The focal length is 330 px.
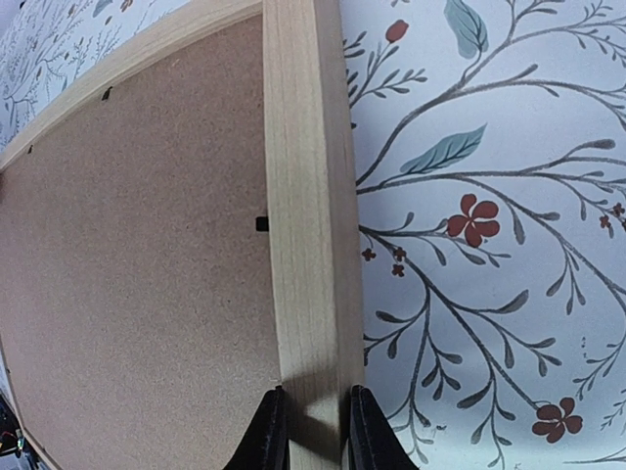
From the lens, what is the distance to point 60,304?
6.71 inches

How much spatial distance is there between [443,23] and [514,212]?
6.6 cm

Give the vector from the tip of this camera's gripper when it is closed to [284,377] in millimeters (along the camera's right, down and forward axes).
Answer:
(-10, -12, -5)

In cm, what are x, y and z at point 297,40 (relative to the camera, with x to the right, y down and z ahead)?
(-0.5, -5.9, 9.0)

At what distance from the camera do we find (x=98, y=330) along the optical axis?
153 millimetres

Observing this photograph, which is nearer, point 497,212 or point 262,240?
point 497,212

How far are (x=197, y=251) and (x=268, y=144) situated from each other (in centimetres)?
5.3

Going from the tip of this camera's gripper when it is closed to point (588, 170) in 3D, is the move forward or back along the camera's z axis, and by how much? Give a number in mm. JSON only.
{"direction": "back", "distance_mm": 18}

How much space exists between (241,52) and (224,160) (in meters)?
0.043

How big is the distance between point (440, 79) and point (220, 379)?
0.132 meters

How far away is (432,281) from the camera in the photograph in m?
0.097

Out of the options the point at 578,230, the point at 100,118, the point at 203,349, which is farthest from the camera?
the point at 100,118

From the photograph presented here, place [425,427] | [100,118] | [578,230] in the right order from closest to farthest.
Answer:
1. [578,230]
2. [425,427]
3. [100,118]

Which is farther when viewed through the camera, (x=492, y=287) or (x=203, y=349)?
(x=203, y=349)

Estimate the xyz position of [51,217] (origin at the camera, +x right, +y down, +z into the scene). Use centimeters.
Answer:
(-17.4, -1.0, 17.3)

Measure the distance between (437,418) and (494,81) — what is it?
0.111 metres

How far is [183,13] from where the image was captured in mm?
118

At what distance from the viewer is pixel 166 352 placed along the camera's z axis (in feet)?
0.421

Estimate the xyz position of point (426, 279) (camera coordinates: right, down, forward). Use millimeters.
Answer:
(34, 14, 98)

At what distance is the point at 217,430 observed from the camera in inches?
4.72

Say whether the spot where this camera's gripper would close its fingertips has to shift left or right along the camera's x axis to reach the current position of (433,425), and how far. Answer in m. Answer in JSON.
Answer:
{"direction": "right", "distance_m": 0.040}

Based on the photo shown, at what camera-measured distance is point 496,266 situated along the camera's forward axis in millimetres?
89

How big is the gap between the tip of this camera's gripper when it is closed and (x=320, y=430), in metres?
0.010

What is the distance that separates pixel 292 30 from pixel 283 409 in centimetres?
11.1

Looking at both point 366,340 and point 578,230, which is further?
point 366,340

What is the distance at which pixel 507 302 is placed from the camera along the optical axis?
0.088m

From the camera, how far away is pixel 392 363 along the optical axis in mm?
103
